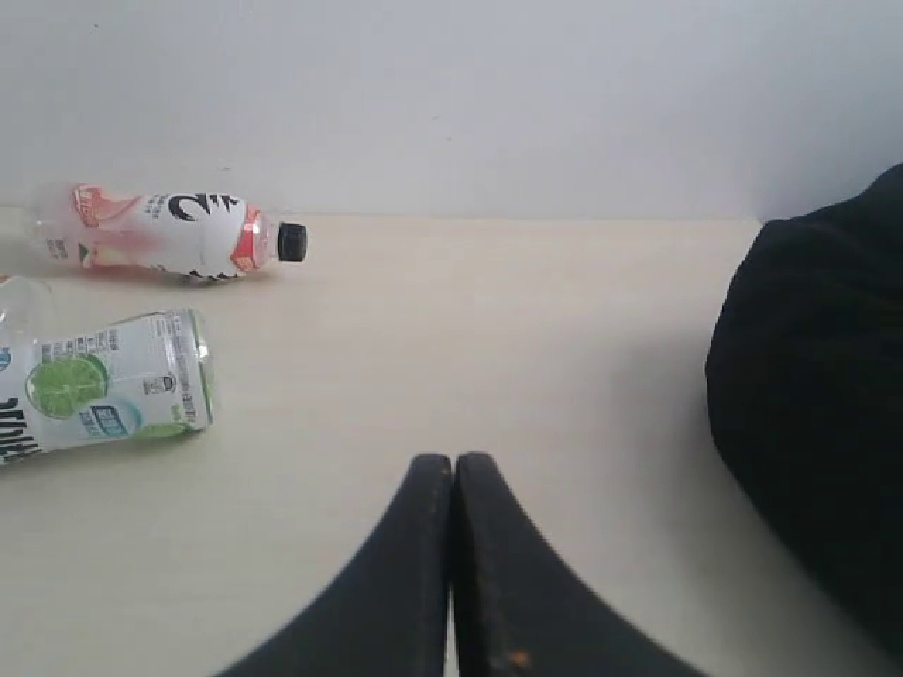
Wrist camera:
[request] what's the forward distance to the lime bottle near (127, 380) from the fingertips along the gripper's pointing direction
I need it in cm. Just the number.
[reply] 21.8
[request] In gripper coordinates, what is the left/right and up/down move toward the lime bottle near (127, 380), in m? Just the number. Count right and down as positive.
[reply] [-0.160, 0.081]
